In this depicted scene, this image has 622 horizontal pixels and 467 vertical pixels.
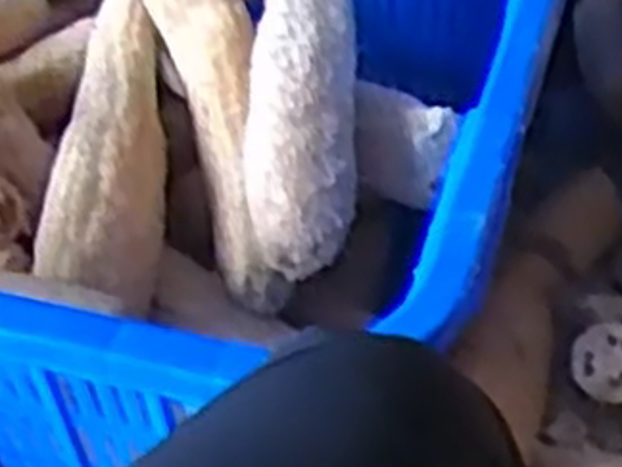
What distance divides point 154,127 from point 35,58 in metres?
0.15

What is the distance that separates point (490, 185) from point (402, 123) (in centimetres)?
23.8

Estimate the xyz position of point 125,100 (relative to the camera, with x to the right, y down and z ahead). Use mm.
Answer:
(-129, -93, 953)

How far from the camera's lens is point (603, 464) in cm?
97.3

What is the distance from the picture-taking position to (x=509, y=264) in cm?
111.0

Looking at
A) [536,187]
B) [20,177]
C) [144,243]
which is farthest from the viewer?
[536,187]

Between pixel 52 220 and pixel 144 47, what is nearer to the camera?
pixel 52 220

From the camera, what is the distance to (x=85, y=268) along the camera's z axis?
862mm

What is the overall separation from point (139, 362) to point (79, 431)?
134 mm

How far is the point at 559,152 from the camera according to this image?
3.791 ft

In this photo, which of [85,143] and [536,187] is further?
[536,187]

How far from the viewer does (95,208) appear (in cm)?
89.5

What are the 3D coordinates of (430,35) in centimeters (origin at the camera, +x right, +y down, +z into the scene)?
(10.0, -16.5, 112.0)

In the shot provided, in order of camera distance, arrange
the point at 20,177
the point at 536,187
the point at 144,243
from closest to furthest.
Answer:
the point at 144,243 < the point at 20,177 < the point at 536,187

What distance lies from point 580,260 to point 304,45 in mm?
352

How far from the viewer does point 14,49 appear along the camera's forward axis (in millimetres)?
1077

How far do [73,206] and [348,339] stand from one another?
15.98 inches

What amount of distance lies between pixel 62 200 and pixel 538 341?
0.39m

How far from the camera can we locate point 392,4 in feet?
3.70

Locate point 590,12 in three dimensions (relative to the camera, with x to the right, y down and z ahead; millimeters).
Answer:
(252, -200, 1201)

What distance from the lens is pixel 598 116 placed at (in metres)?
1.17

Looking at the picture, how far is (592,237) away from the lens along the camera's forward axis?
1.14 m
